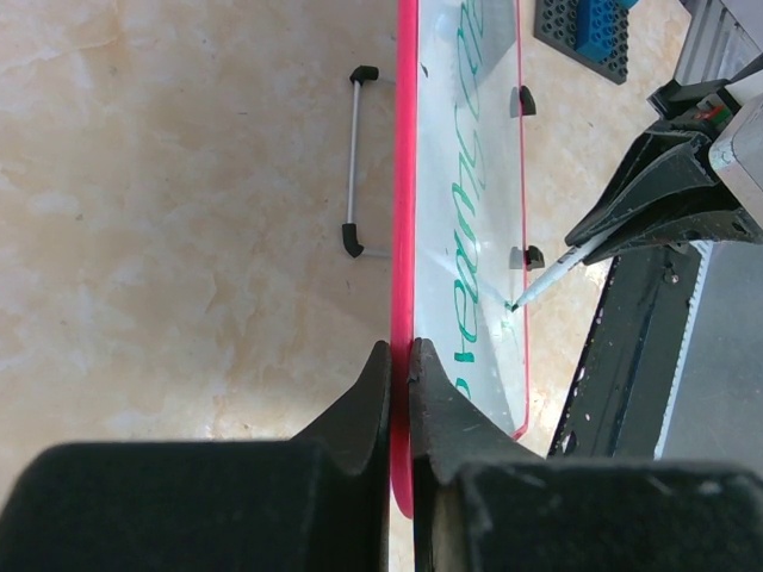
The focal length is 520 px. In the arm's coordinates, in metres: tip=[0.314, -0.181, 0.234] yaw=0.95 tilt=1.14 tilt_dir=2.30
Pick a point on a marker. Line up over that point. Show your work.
Marker: pixel (576, 253)
Where the gripper would land: (263, 380)
Gap right in the picture: about 0.164 m
Gap up in the picture: about 0.077 m
Picture right, in the arm's axes = (cos(yaw), sin(yaw)) = (cos(0.95), sin(0.95)) = (0.582, 0.813)
Picture up, in the arm's axes = (-sin(yaw), cos(yaw)) = (-0.813, 0.582)
Move = gap right * picture right + gap up * picture up = 0.164 * (0.582, 0.813) + 0.077 * (-0.813, 0.582) = (0.033, 0.178) m
Goal = tip + move = (0.314, -0.181) + (0.033, 0.178) = (0.347, -0.003) m
Length of the move = sqrt(0.033^2 + 0.178^2) = 0.181 m
Lined up already (within 0.02 m)? 0.181 >= 0.02, so no
